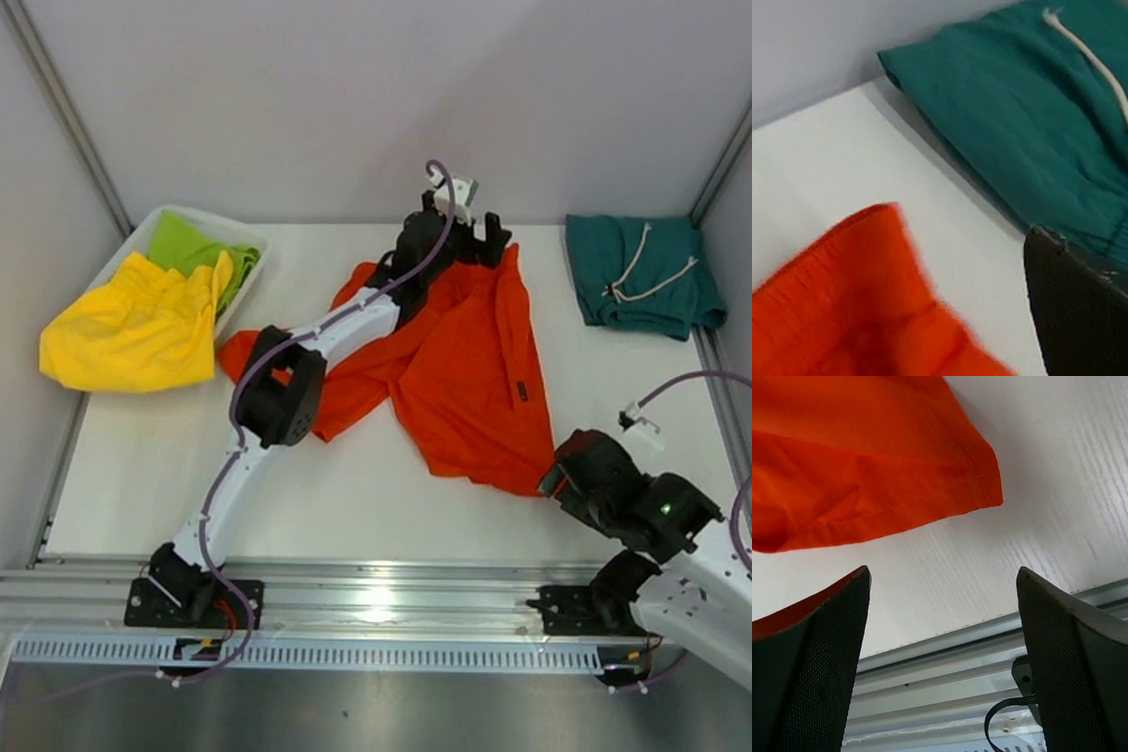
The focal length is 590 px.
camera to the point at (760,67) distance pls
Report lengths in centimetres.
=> ~36.0 cm
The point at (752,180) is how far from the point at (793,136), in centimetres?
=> ~4.8 cm
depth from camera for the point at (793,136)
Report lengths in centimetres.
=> ~39.5 cm
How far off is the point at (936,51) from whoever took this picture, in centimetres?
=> ~43.4 cm
